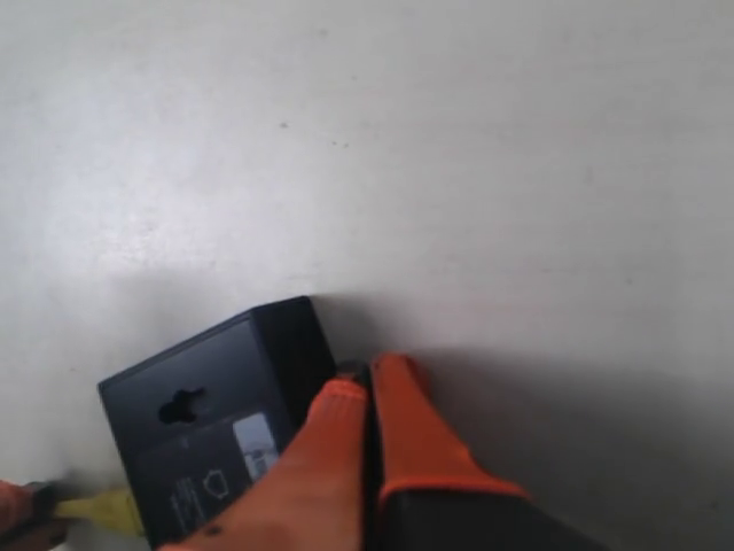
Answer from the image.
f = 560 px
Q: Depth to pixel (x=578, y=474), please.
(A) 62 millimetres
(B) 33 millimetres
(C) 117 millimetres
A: C
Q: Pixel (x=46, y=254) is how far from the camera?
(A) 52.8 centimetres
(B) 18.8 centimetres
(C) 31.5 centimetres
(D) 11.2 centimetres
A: B
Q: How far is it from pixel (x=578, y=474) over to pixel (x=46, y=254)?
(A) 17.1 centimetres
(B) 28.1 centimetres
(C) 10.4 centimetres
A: A
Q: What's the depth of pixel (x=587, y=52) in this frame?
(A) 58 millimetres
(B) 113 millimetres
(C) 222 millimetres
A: B
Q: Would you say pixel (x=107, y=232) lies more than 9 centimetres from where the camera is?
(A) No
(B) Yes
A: B
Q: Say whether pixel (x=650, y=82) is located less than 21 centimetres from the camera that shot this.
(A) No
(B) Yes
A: B
